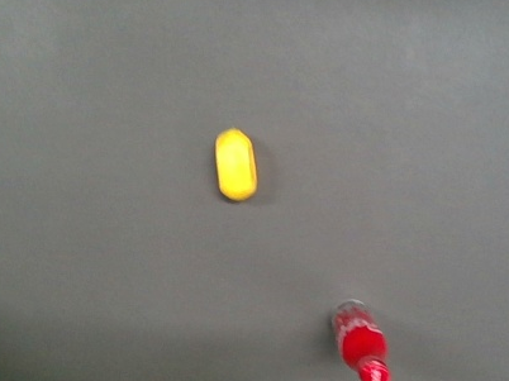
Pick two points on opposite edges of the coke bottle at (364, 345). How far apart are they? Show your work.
Actual size ≈ 5.4 cm
Edge pixels: (342, 360), (383, 334)
Size in pixels = √((383 − 342)² + (360 − 334)²) = 49 px
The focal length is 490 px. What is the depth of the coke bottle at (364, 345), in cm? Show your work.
Depth = focal length × actual size / size in pixels = 490 × 5.4 / 49 = 54.0 cm
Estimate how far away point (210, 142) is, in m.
0.605
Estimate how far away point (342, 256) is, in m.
0.628
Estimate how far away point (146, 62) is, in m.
0.590
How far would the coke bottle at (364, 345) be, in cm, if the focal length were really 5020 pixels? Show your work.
Depth = focal length × actual size / size in pixels = 5020 × 5.4 / 49 = 553.2 cm
